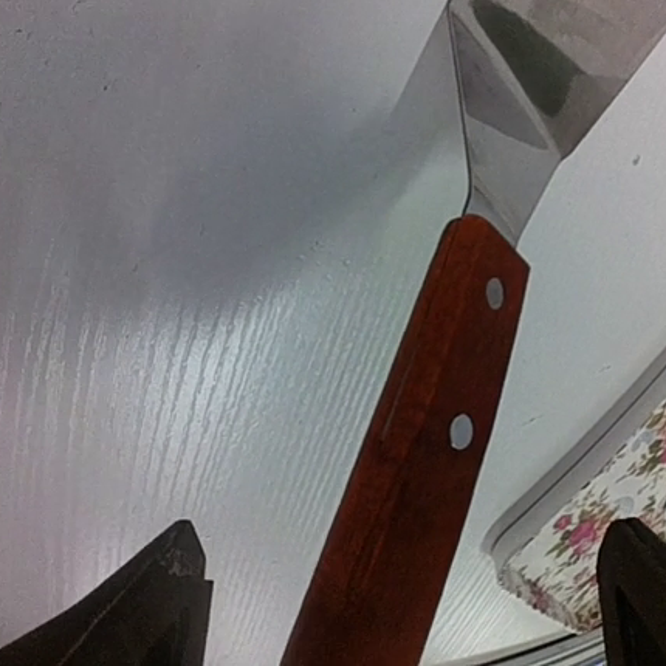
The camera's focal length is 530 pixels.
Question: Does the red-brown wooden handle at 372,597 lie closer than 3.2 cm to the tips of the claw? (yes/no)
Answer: yes

